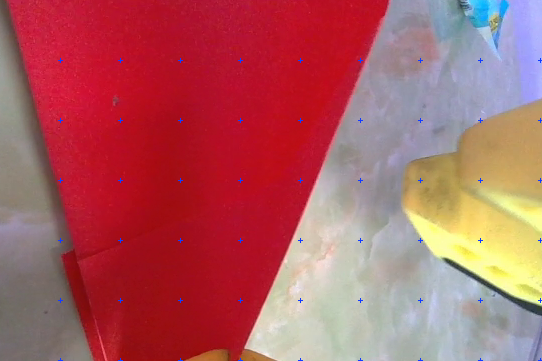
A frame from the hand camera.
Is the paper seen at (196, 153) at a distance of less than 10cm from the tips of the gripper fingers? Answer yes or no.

yes

